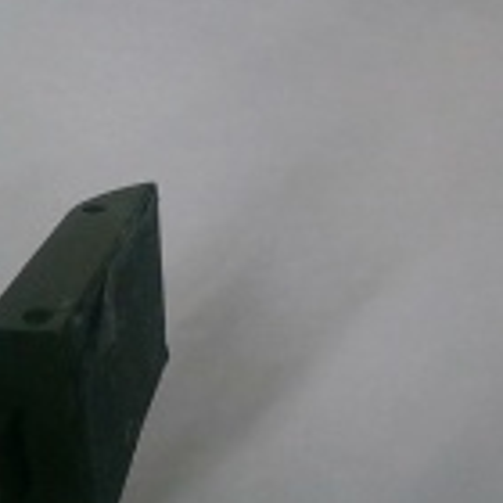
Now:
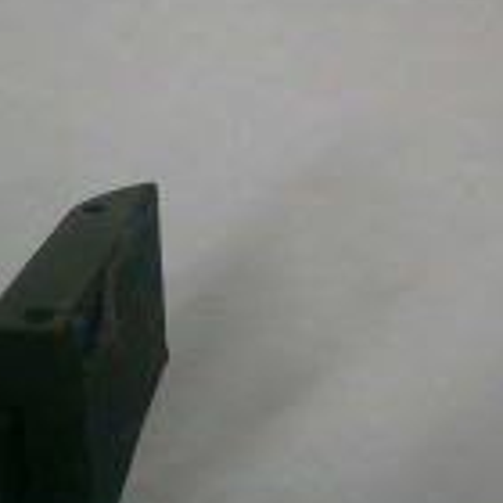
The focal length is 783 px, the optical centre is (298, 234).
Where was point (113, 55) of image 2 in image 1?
out of view
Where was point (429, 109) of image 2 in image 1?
[308, 210]
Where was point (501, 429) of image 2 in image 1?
out of view
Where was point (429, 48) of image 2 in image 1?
[306, 141]
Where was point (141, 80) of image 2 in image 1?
out of view
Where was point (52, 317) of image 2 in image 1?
on the gripper
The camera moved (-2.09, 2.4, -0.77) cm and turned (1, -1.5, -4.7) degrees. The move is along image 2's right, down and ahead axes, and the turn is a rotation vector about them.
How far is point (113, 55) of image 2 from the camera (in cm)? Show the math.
In image 1: out of view, so can't triangulate
Estimated depth ≈ 14.9 cm
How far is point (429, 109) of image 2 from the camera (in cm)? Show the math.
In image 1: (308, 210)
Lens distortion: small
Without the rotation = (308, 210) rotated by (-1, 1.5, 4.7) degrees = (330, 225)
Disparity in y = 225 − 109 = 116 px
Pixels from centre = 225 − 234 = -9 px
Depth = (focal length × move down − pixels from centre × move ahead) ÷ disparity = (783 × 2.4 − (-9) × (-0.77)) ÷ 116 = (1879.2 − 6.93) ÷ 116 = 1872.27 ÷ 116 = 16.1 cm
